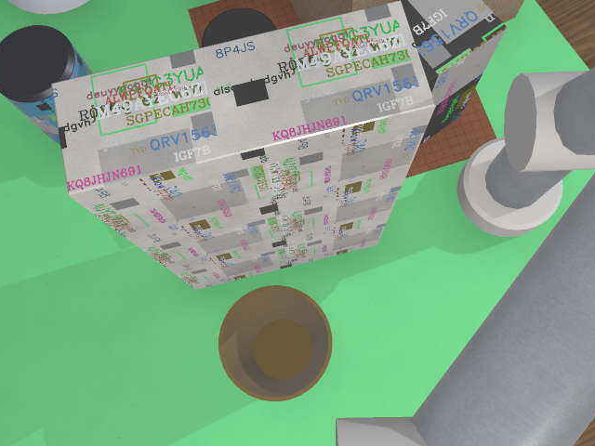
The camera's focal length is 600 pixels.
Distance between the cup near 275,343 and the box near 251,144 please
Answer in inches. Number only. Answer: 12.1
I want the one farther from the camera, the cup near 275,343 or pixel 105,88. Answer: cup near 275,343
Could you work out the distance between pixel 448,100 and pixel 253,23, in inches? Number only. Answer: 7.1
What depth would a depth sensor at the camera report for the box near 251,144, in inches? Number only. Answer: 11.1
Is pixel 363,247 at less than 10 inches from the camera? Write 1 for yes and 0 for no. Answer: 0
distance camera pixel 496,158
Answer in inches. Number only. Answer: 20.6
Please compute the straight-line distance between pixel 267,316 and pixel 105,88. Answer in inches. Number only. Answer: 11.5
